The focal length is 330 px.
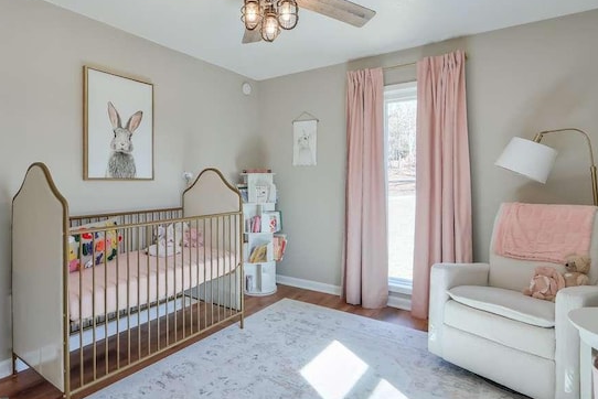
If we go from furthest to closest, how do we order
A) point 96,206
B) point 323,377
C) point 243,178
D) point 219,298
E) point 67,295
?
point 243,178, point 219,298, point 96,206, point 323,377, point 67,295

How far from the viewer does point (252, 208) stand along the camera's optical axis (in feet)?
12.0

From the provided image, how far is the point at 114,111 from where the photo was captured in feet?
8.36

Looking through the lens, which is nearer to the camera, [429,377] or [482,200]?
[429,377]

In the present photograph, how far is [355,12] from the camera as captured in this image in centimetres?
176

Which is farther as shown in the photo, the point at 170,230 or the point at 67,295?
the point at 170,230

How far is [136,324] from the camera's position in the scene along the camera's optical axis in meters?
2.74

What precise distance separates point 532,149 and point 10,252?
3.45m

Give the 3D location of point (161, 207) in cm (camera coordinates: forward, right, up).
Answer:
(297, -124, -7)

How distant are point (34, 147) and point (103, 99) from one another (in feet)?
1.93

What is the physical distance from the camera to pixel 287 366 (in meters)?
2.17

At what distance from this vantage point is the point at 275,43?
2.90 meters

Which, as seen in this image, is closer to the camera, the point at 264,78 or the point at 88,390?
the point at 88,390

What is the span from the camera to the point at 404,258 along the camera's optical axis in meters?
3.31

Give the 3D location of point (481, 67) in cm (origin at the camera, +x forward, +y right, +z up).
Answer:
(273, 151, 110)

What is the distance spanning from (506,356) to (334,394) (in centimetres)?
97

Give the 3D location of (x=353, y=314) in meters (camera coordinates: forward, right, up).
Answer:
(3.04, 0.49, -1.03)

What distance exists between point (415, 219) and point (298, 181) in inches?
53.6

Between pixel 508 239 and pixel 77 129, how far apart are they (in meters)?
3.18

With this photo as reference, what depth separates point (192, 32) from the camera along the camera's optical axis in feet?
8.67

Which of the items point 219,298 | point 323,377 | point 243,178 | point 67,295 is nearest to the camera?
point 67,295

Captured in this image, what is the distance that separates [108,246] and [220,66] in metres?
2.16

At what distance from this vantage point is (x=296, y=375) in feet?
6.80
